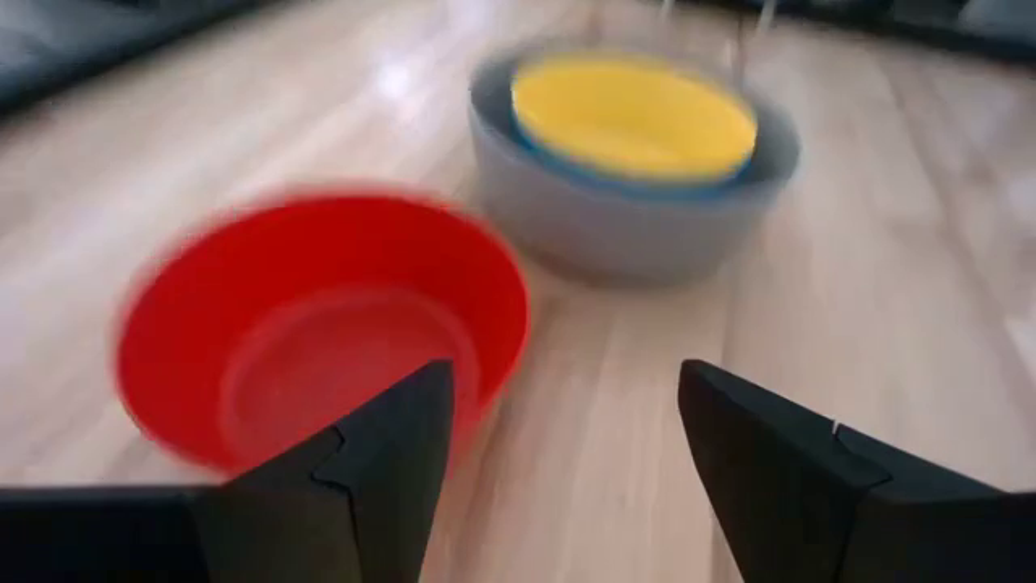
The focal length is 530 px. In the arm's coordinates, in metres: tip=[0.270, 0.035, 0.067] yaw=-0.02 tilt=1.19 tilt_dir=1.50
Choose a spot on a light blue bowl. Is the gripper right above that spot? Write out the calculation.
Light blue bowl: pixel (557, 157)
Spot straight below the gripper: (524, 546)
Error right in the image: about 0.008 m
Error up in the image: about 0.139 m
Image right, in the arm's axes = (cos(yaw), sin(yaw)) = (cos(-0.02), sin(-0.02)) = (1.000, -0.020)
Image up, in the arm's axes = (-sin(yaw), cos(yaw)) = (0.020, 1.000)
Move = error right * image right + error up * image up = 0.008 * (1.000, -0.020) + 0.139 * (0.020, 1.000) = (0.011, 0.139) m
New position = tip + move = (0.270, 0.035) + (0.011, 0.139) = (0.281, 0.174) m
Distance to move = sqrt(0.011^2 + 0.139^2) = 0.139 m
Lined up (within 0.02 m)? 0.139 >= 0.02, so no
